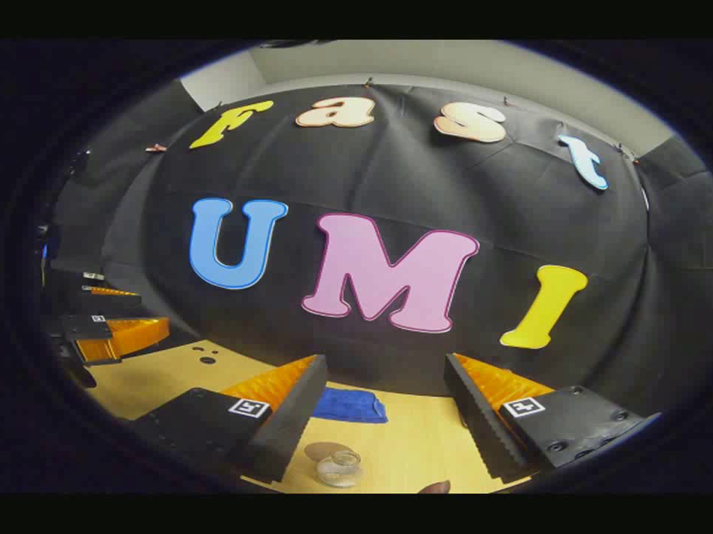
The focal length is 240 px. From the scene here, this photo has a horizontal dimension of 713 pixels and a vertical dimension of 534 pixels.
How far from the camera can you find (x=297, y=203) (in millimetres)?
619

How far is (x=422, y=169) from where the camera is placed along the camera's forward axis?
580 mm

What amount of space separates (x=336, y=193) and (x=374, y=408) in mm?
763

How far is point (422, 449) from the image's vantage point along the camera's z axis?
1.448ft

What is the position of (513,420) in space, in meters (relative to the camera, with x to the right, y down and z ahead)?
(0.059, 0.069, 0.057)

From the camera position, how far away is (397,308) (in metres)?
0.63

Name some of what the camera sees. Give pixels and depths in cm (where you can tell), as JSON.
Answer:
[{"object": "blue cloth", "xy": [349, 406], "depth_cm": 63.1}, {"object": "water bottle", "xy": [339, 469]}]

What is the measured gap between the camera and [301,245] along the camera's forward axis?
0.63 meters

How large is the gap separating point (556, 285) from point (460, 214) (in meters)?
0.41

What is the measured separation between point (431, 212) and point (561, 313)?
23.15 inches

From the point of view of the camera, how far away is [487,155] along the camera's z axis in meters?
0.54

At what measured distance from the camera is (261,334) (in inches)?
26.53

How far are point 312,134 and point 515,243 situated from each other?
0.71 meters

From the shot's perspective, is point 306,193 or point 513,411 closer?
point 513,411

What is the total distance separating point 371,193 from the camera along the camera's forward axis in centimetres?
61.1

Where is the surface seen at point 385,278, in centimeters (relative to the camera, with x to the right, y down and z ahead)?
(7.8, 3.5, 62.3)

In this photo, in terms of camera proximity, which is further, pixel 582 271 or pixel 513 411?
pixel 582 271
